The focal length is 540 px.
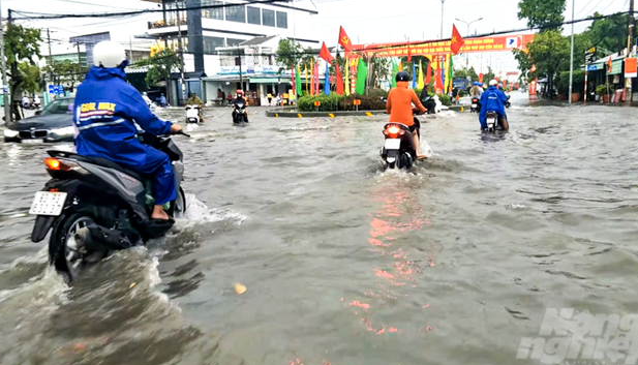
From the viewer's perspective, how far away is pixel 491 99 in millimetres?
12973

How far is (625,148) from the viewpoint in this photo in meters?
10.3

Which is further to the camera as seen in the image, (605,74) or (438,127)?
(605,74)

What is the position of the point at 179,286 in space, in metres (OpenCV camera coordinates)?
(-0.94, 0.70, 3.66)

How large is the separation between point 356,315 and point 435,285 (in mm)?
713

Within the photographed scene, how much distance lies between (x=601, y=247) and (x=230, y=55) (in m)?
56.0

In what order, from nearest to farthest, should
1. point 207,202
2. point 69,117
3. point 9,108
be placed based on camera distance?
point 207,202, point 69,117, point 9,108

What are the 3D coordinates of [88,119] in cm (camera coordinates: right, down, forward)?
(-163, -44, 384)

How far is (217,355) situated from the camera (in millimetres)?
2687

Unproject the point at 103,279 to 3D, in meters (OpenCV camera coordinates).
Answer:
(-1.48, 0.67, 3.74)

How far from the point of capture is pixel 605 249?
4170 mm

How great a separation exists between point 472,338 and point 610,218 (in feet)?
10.1

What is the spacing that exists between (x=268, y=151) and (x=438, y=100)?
17.1 meters

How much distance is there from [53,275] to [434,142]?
10.1 m

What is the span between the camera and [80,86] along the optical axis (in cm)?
390

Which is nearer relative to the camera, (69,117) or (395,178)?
(395,178)

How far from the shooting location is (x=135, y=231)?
165 inches

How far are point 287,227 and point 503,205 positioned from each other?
2335mm

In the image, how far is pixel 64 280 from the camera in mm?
3635

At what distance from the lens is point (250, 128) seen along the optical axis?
18998 mm

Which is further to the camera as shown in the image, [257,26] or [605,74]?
[257,26]

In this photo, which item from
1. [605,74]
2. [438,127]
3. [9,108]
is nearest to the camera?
[438,127]

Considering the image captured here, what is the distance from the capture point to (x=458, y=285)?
11.5 ft
